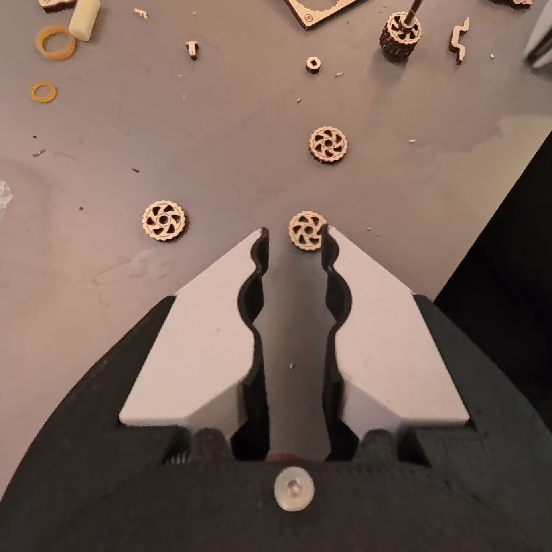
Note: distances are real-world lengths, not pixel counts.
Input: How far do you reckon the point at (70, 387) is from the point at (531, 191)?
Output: Around 312mm.
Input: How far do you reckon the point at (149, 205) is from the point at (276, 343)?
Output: Around 97mm.
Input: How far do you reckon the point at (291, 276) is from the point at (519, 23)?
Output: Around 226mm.
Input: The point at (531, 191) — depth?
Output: Around 223mm.
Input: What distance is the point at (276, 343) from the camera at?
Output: Around 165mm.
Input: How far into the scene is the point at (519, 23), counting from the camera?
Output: Around 196mm.
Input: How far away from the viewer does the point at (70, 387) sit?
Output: Around 161mm.
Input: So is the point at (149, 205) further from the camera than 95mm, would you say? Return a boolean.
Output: True
